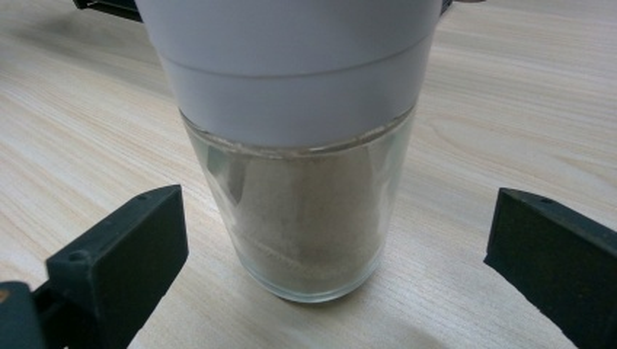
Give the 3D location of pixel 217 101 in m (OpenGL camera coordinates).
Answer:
(-0.017, 0.014, -0.061)

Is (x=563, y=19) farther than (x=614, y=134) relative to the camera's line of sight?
Yes

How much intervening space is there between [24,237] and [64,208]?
0.063 ft

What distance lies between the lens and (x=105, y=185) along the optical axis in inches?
6.49

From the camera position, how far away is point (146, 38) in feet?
0.974

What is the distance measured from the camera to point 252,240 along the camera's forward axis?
0.096m

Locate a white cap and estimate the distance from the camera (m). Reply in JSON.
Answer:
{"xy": [299, 93], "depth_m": 0.057}

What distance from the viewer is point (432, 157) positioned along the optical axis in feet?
0.549

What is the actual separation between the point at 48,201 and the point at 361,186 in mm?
166

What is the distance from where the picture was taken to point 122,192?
16.1 centimetres

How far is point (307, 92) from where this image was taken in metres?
0.057

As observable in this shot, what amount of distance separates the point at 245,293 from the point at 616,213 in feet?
0.533

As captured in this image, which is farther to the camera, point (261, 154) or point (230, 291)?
point (230, 291)

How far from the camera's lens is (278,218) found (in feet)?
0.273

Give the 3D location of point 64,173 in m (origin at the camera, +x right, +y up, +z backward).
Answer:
(-0.134, 0.000, -0.172)

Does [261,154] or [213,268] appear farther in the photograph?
[213,268]

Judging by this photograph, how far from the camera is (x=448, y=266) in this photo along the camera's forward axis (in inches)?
4.93

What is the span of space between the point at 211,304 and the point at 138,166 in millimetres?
95
